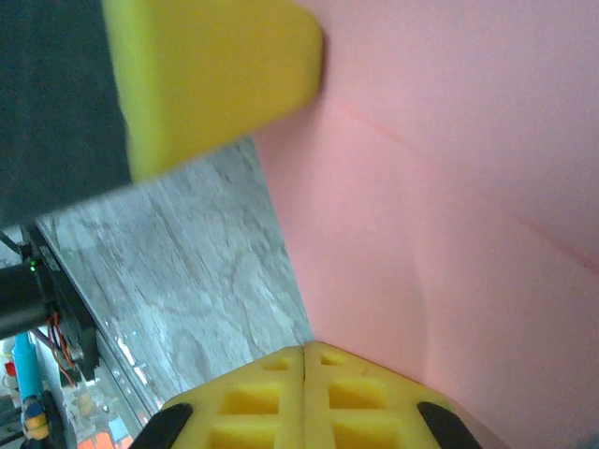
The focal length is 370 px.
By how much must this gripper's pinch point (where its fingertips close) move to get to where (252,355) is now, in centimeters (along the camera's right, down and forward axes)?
(-1.7, 0.7, 2.4)

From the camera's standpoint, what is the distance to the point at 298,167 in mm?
84

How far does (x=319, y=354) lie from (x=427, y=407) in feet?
0.092

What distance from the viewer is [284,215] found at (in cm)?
9.1

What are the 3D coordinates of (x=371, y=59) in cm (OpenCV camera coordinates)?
(1.3, -2.9, 6.5)

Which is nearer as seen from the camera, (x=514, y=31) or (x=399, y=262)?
(x=514, y=31)

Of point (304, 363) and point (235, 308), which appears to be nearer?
point (304, 363)

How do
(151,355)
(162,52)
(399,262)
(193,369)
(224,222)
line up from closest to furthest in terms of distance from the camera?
1. (162,52)
2. (399,262)
3. (224,222)
4. (193,369)
5. (151,355)

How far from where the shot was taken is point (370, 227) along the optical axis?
7.3 centimetres

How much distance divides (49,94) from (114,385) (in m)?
0.294

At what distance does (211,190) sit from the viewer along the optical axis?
0.113 m

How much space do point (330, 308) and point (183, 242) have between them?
2.80 inches

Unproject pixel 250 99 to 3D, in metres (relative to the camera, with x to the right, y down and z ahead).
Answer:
(-0.008, -0.021, 0.061)

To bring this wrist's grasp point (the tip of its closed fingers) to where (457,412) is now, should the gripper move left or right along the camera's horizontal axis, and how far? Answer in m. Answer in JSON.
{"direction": "right", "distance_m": 0.028}

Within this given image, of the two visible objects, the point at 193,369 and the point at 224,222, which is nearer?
the point at 224,222

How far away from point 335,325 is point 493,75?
0.196ft

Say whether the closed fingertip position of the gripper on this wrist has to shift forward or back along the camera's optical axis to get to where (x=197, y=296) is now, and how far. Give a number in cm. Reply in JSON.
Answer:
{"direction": "forward", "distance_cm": 4.4}

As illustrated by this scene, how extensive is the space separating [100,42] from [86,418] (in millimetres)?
432

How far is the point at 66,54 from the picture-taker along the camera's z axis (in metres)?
0.046

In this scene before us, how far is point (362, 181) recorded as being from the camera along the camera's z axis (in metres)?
0.072

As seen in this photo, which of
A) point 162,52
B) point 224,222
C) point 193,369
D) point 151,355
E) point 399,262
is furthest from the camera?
point 151,355

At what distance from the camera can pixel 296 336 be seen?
99 millimetres

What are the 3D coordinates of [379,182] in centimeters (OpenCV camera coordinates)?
(1.5, -0.8, 6.9)

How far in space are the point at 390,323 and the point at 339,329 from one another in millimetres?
15

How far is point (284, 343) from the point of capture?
0.340ft

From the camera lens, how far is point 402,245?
0.069m

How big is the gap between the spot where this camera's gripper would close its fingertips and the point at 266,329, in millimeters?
19
